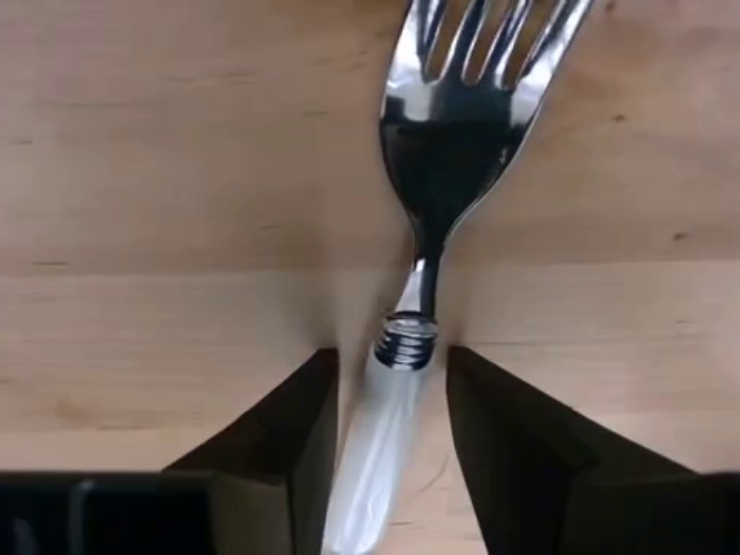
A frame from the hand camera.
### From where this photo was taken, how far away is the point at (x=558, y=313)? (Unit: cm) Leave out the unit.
9.6

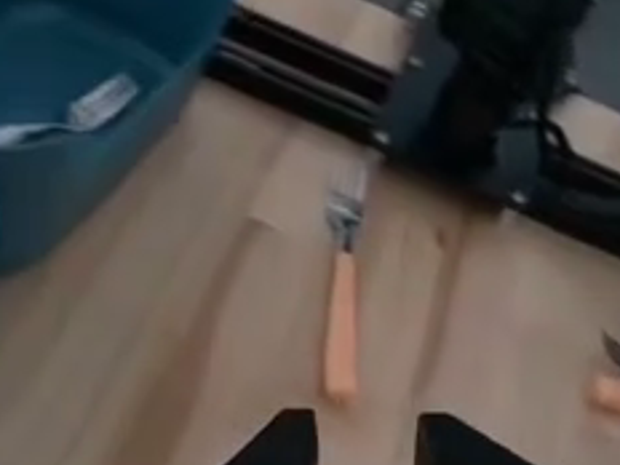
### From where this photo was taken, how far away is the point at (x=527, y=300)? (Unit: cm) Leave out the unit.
59.4

